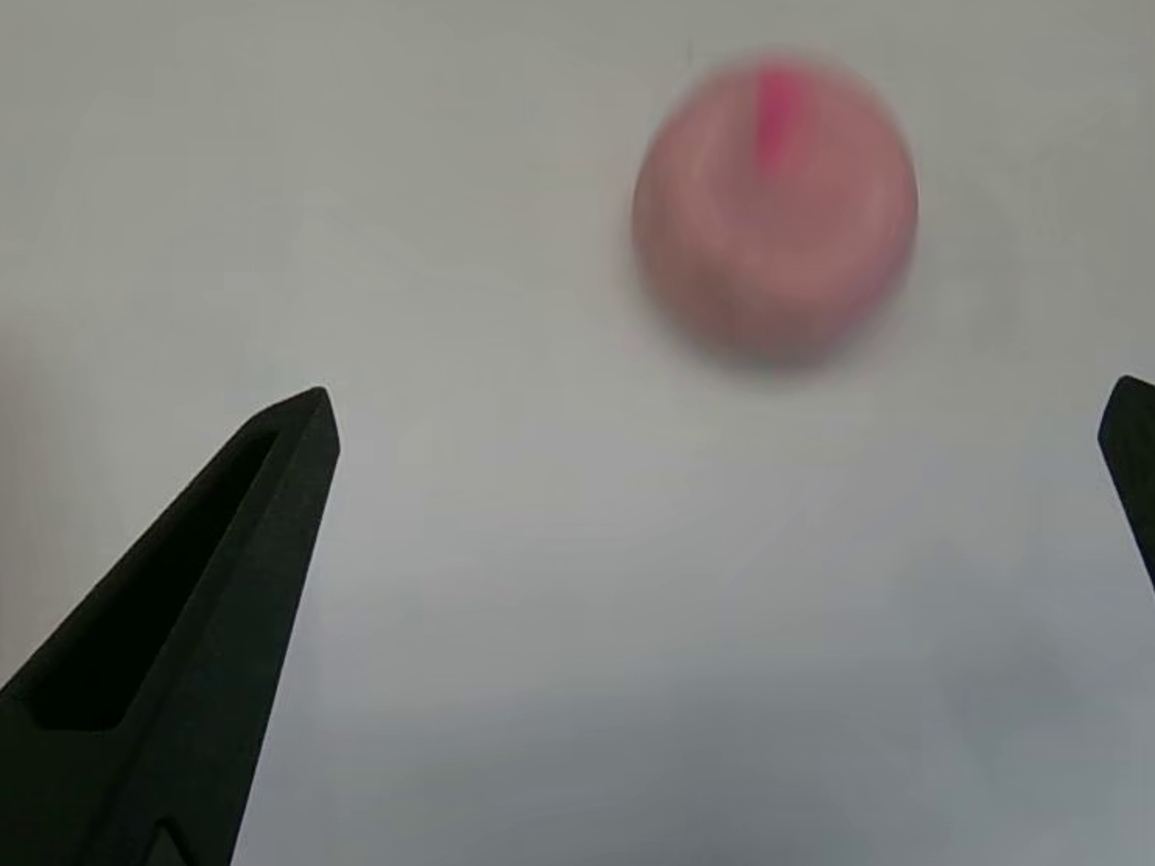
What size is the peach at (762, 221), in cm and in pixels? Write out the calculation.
Actual size ≈ 6.6 cm
Edge pixels: (669, 315), (882, 103)
Size in the image = √((882 − 669)² + (315 − 103)²) = 301 px
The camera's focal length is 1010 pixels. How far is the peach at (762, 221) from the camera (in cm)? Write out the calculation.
Depth = focal length × actual size ÷ size in the image = 1010 × 6.6 ÷ 301 = 22.1 cm
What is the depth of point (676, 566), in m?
0.238
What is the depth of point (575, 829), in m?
0.225
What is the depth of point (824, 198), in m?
0.209
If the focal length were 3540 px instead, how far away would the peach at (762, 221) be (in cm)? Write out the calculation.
Depth = focal length × actual size ÷ size in the image = 3540 × 6.6 ÷ 301 = 77.6 cm
